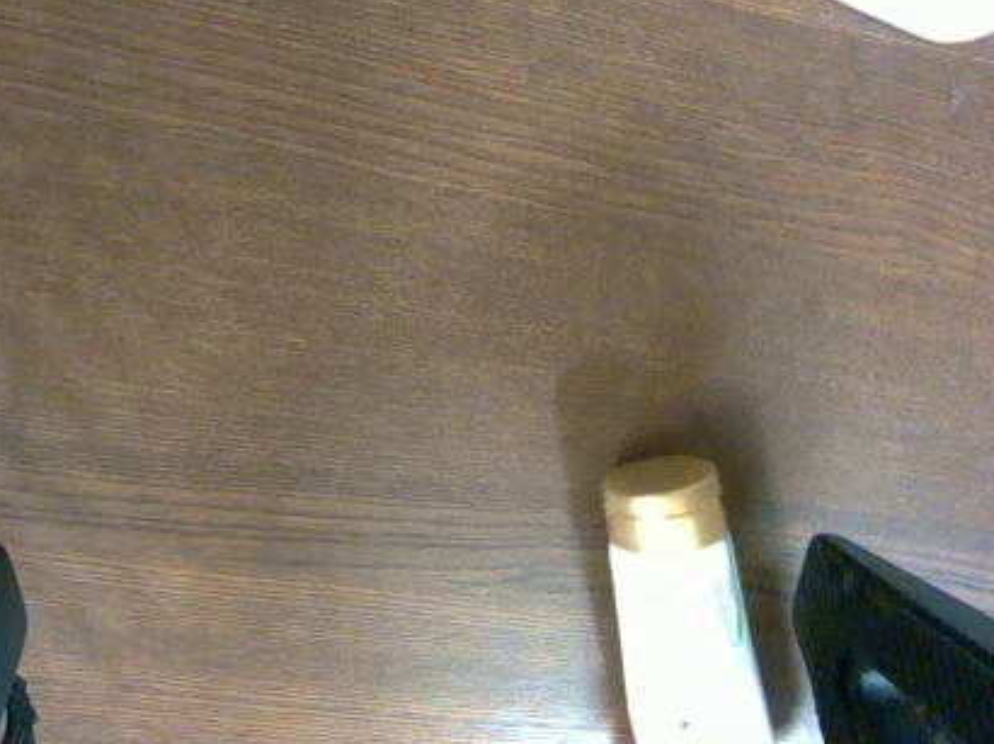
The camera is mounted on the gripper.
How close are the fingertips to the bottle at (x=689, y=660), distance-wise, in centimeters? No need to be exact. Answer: About 31 cm straight-line.
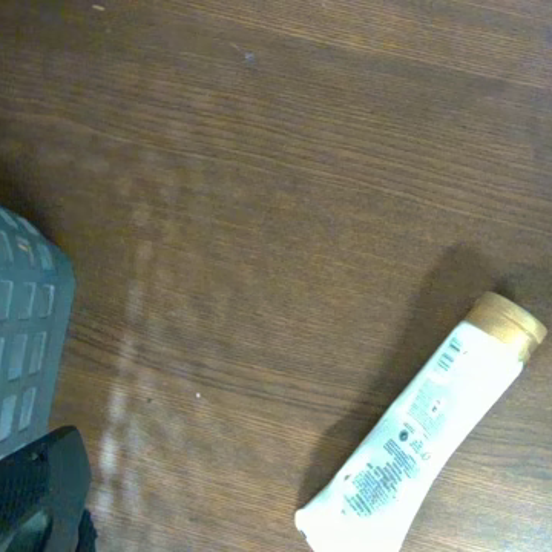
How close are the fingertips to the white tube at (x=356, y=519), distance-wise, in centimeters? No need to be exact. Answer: About 25 cm straight-line.
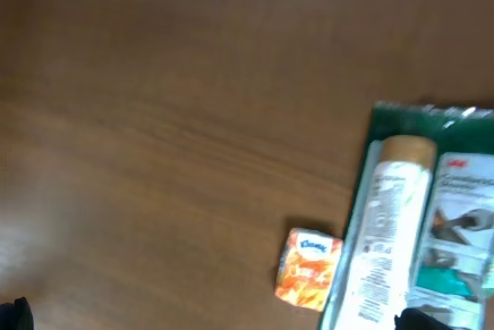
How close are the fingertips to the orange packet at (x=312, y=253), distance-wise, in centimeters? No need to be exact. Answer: About 30 cm straight-line.
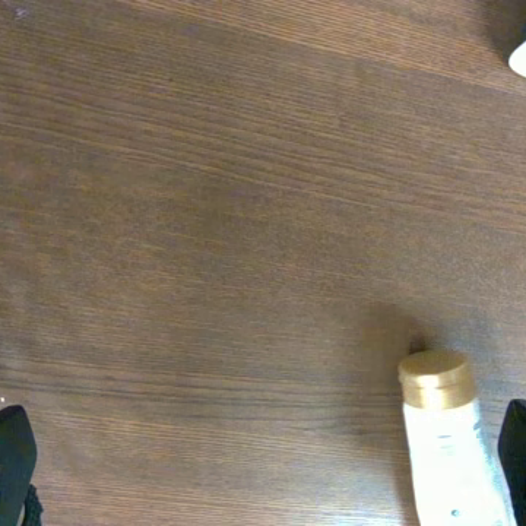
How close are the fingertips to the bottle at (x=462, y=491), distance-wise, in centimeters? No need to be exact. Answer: About 32 cm straight-line.
